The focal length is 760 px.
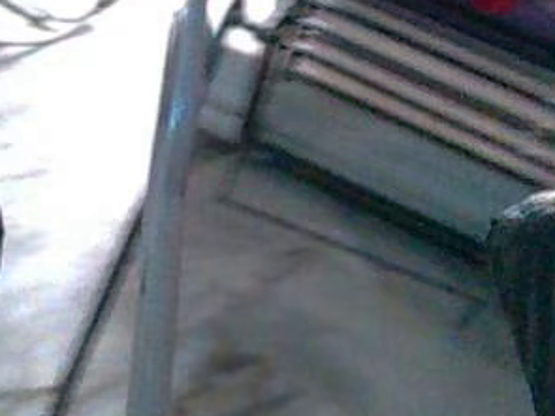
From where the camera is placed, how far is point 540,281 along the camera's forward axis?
9.5 centimetres

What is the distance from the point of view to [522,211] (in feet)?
0.345

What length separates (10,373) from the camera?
3.102 feet

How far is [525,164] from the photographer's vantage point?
132.4 cm

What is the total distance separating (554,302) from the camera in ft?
0.299
